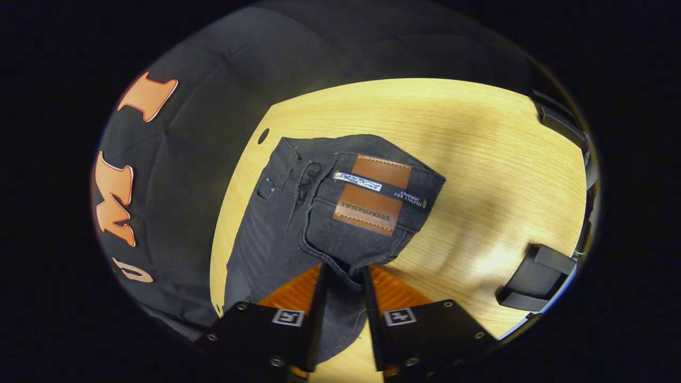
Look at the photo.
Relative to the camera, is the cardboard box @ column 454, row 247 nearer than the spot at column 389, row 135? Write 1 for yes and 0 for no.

No cardboard box visible

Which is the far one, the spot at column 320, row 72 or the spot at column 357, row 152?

The spot at column 320, row 72

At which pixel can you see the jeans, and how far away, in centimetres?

column 276, row 228, 22.4 centimetres

